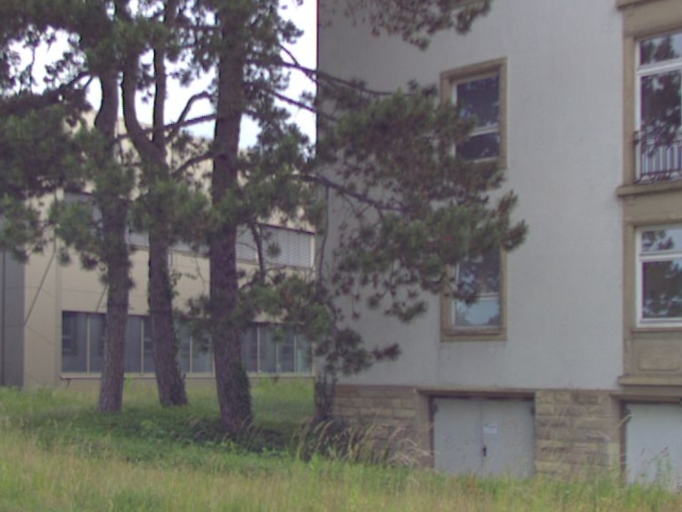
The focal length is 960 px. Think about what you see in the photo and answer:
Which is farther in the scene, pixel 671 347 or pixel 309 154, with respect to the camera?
pixel 671 347

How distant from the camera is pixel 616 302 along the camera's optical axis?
1893cm

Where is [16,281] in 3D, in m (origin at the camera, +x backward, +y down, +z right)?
(-30.18, 0.77, -10.50)

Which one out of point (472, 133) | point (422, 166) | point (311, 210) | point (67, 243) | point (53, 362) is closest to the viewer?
point (67, 243)

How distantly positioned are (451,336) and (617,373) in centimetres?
354

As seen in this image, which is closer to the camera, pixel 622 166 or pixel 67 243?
pixel 67 243

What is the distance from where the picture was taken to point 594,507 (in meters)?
7.62

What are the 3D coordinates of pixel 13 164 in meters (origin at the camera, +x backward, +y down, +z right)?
(-14.40, -1.39, -5.02)

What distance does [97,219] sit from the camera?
1394 centimetres

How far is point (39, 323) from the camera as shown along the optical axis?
99.9 feet

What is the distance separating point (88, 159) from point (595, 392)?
1065 cm

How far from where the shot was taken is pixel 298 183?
14.4m

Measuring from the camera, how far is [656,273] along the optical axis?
67.8 ft

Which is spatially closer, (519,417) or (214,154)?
(214,154)

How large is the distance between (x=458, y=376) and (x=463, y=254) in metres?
6.34

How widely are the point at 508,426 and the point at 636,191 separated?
17.2 feet

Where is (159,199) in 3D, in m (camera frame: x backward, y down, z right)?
(-13.66, -0.79, -2.60)

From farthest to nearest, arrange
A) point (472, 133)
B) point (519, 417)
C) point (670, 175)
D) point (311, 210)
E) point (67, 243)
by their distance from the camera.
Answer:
point (519, 417) → point (670, 175) → point (472, 133) → point (311, 210) → point (67, 243)

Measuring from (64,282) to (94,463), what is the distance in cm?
2098

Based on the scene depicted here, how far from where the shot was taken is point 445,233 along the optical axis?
15.2 metres

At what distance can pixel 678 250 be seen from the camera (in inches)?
730

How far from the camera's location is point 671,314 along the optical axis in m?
18.5

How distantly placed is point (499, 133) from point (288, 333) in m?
12.2
